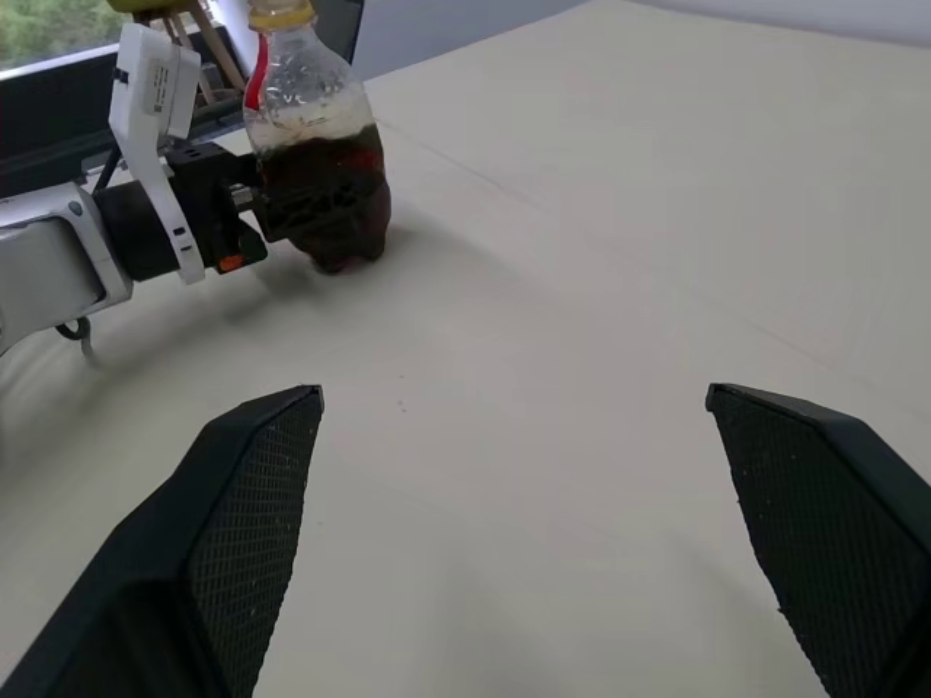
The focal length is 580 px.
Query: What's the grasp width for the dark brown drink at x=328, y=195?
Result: approx. 72 mm
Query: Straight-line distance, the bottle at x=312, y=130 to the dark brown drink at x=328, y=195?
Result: approx. 35 mm
